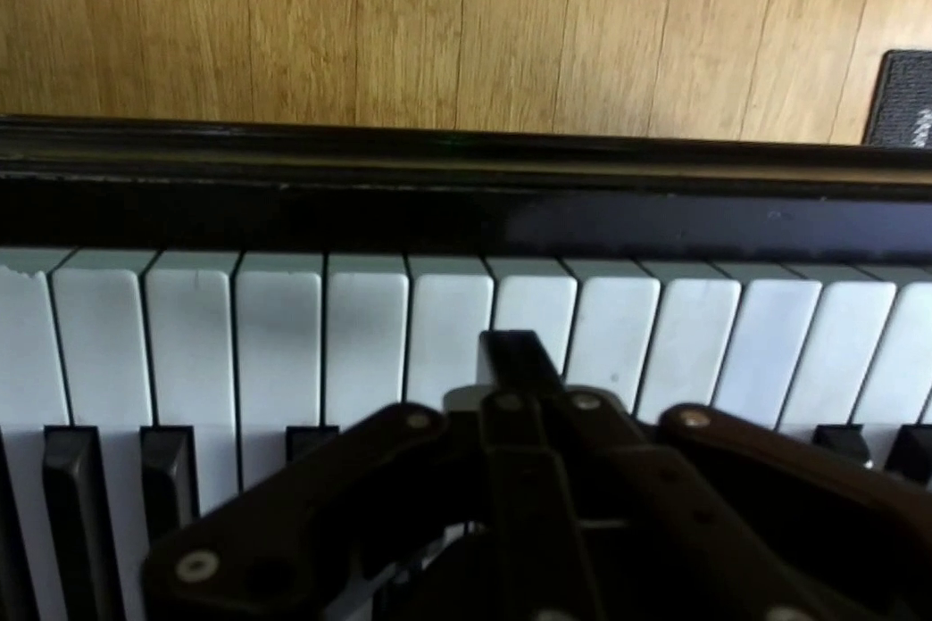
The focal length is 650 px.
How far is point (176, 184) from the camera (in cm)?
18.2
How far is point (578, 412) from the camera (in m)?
0.124
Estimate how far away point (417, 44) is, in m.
0.854
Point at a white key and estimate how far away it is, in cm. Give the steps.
Pixel: (188, 276)
Opposite edges: (154, 382), (234, 382)
Apparent size = 234 − 154 = 80 px
Actual size ≈ 2.2 cm
Depth = focal length × actual size ÷ apparent size = 650 × 2.2 ÷ 80 = 17.9 cm
